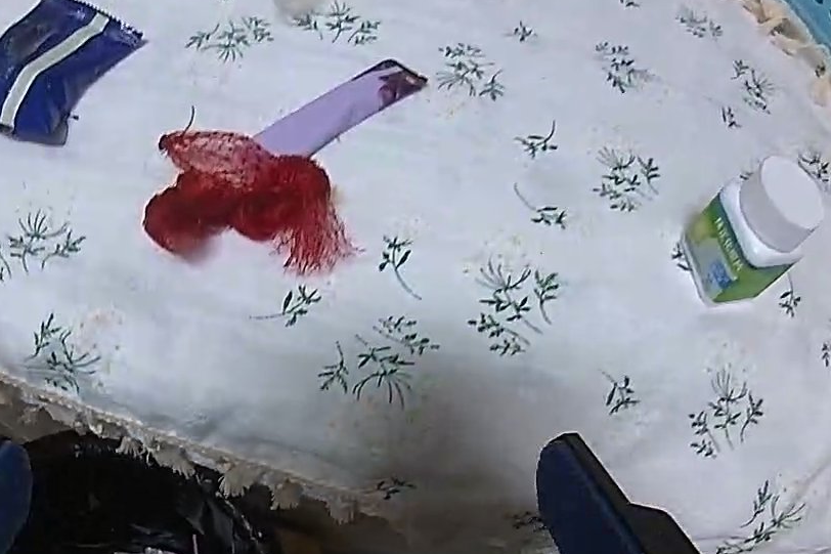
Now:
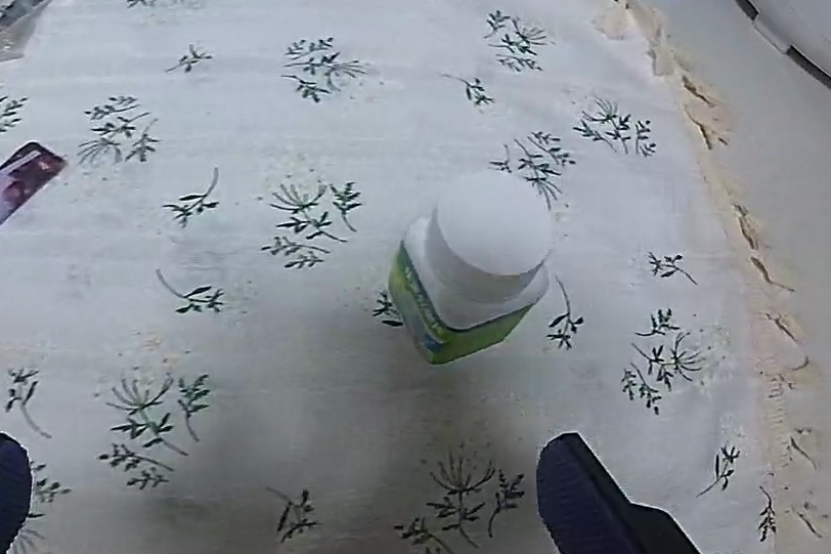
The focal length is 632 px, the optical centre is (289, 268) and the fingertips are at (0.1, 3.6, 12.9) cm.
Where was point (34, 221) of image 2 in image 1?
[401, 122]
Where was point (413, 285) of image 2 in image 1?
[723, 233]
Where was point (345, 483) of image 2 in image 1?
[654, 377]
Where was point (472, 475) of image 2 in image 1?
[734, 390]
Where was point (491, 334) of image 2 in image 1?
[756, 286]
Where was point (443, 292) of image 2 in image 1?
[752, 236]
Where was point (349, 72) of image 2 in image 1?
[642, 76]
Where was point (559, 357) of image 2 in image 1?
[786, 321]
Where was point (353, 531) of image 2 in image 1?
[661, 413]
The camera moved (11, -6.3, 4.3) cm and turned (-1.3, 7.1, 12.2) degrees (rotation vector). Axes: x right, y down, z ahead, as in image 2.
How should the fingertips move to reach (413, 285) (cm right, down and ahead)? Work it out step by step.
In image 1: (723, 233)
Lens distortion: too large to triangulate
Depth by eye ≈ 20.5 cm
Right of the camera = (x − centre x) × depth ÷ focal length = (413 − 289) × 20.5 ÷ 632 = 4.0 cm
Down from the camera = (y − centre y) × depth ÷ focal length = (285 − 268) × 20.5 ÷ 632 = 0.6 cm
From the fingertips = (right, down, depth) − fingertips = (4.0, 0.6, 20.5) − (0.1, 3.6, 12.9) = (3.9, -3.0, 7.6) cm
If I closed now, would that point be between the fingertips? no
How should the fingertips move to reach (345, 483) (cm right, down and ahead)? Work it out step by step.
In image 1: (654, 377)
Lens distortion: too large to triangulate
Depth by eye ≈ 20.5 cm
Right of the camera ≈ 1.9 cm
Down from the camera ≈ 7.3 cm
From the fingertips = (right, down, depth) − fingertips = (1.9, 7.3, 20.5) − (0.1, 3.6, 12.9) = (1.8, 3.7, 7.6) cm
If I closed now, would that point be between the fingertips? no
